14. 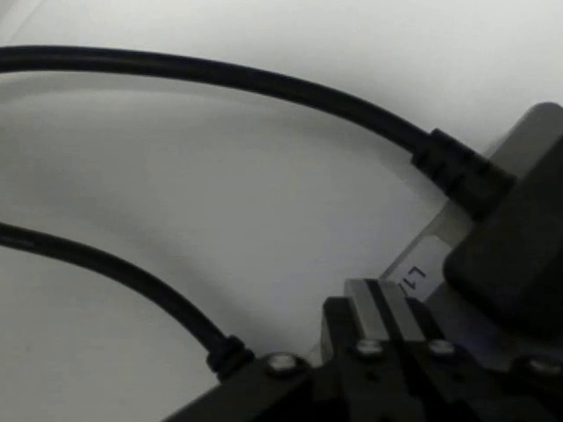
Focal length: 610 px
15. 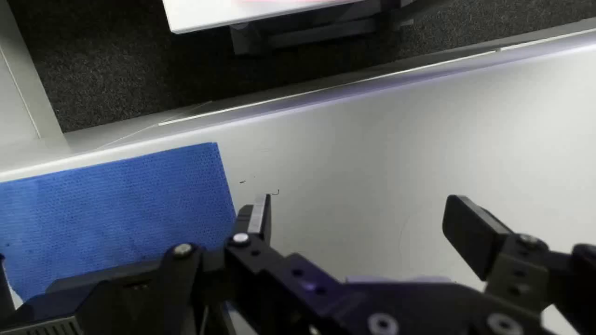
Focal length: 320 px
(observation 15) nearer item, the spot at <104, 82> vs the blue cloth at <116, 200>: blue cloth at <116, 200>
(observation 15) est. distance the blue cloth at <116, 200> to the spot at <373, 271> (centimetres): 28.5
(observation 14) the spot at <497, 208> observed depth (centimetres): 15.1
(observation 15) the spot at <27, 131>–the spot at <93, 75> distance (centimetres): 29.2
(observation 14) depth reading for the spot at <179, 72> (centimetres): 18.4
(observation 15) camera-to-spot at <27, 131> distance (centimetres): 110.5
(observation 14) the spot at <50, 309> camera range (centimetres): 20.4
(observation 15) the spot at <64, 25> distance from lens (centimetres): 113.5
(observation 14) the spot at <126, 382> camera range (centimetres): 19.3
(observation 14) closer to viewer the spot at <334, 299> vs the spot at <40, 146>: spot at <334, 299>
